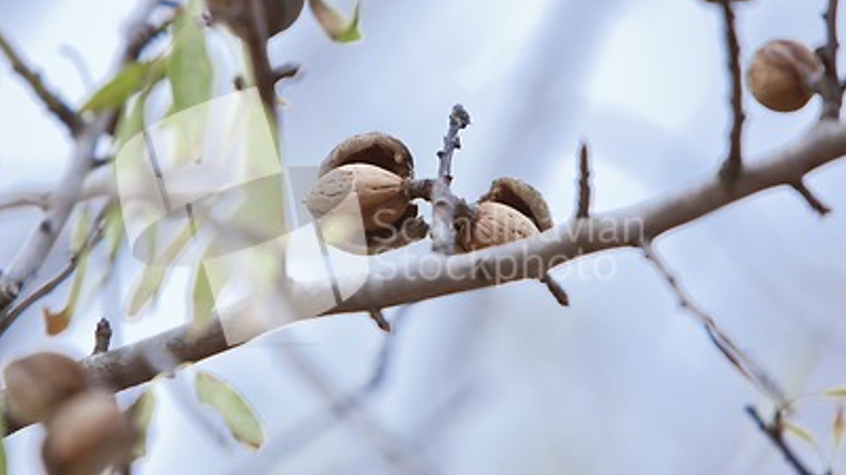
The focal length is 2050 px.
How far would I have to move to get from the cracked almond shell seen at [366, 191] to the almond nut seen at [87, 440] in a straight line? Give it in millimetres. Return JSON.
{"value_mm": 144}
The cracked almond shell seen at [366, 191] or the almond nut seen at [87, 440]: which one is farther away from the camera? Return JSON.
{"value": "cracked almond shell"}
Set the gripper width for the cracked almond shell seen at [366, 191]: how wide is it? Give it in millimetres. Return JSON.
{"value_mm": 22}
